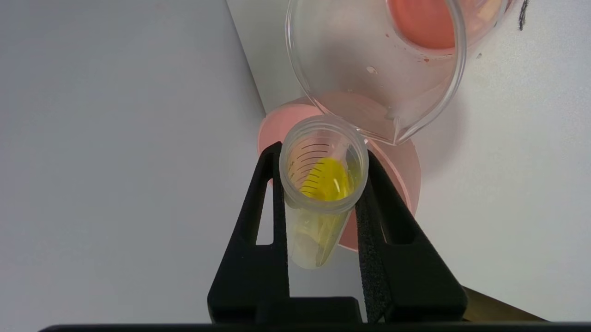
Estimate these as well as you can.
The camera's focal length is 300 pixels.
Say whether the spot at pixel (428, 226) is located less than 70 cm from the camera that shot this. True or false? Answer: true
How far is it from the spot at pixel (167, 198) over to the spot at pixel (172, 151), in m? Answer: roughly 0.047 m
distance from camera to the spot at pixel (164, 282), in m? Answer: roughly 0.308 m
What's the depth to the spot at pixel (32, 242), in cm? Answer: roughly 22.1 cm
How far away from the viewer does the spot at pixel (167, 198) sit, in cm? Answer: roughly 29.4 cm
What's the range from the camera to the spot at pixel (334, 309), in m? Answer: roughly 0.061 m
